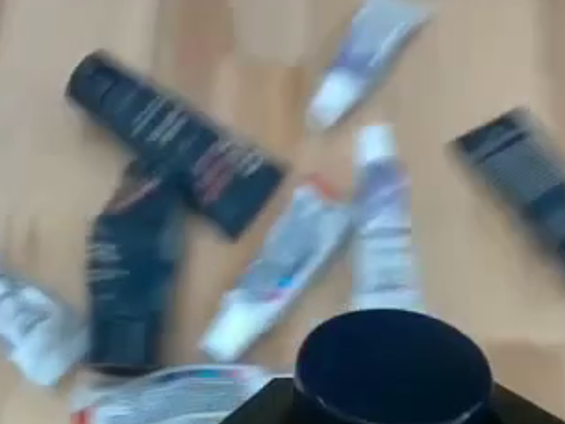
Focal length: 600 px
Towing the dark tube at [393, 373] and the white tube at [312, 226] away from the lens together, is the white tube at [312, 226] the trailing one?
no
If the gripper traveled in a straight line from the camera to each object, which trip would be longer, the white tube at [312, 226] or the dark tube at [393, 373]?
the white tube
